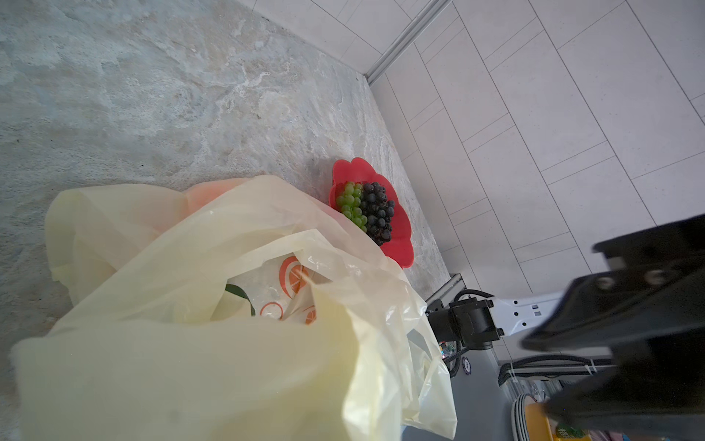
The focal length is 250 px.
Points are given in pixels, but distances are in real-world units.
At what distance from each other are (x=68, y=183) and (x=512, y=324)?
62.4 centimetres

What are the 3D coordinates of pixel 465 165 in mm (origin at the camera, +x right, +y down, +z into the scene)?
(380, -190, 763)

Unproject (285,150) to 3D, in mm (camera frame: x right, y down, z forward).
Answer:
(-105, -136, 448)

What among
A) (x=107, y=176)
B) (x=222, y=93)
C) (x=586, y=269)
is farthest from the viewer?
(x=586, y=269)

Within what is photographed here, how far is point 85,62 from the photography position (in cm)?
28.0

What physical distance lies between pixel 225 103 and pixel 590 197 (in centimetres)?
81.4

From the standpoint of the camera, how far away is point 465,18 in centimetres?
72.5

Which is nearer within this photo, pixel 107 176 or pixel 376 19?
pixel 107 176

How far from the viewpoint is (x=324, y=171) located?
50.4 centimetres

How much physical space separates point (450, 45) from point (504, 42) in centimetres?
14.8

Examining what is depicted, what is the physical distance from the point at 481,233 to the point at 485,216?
0.168ft

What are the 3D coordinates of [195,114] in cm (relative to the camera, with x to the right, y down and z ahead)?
(-20.9, -15.6, 35.2)

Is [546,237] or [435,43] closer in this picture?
[546,237]

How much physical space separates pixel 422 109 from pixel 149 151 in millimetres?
789

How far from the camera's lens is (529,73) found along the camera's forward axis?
645mm

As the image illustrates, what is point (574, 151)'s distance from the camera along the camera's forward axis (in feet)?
1.968

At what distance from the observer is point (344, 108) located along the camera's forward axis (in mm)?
663

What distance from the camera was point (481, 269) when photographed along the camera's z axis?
2.505 ft

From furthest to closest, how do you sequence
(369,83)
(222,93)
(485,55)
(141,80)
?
(369,83), (485,55), (222,93), (141,80)

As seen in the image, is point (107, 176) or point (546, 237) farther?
point (546, 237)

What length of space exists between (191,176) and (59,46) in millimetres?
176

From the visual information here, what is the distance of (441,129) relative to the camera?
0.798 metres

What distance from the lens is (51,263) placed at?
0.659 ft
